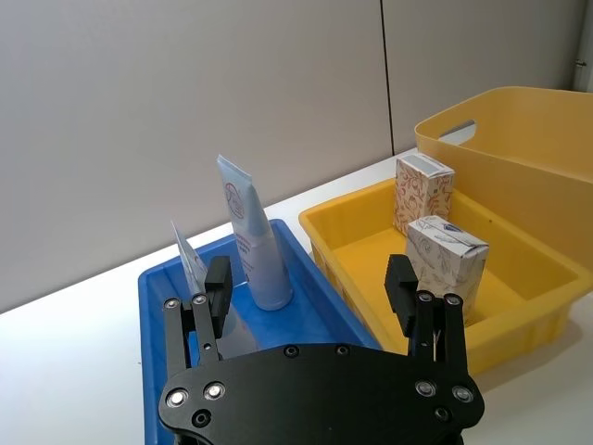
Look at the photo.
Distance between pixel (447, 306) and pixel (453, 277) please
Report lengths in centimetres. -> 16.2 cm
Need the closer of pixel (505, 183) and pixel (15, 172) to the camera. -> Pixel (505, 183)
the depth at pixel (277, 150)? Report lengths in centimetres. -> 59.9 cm
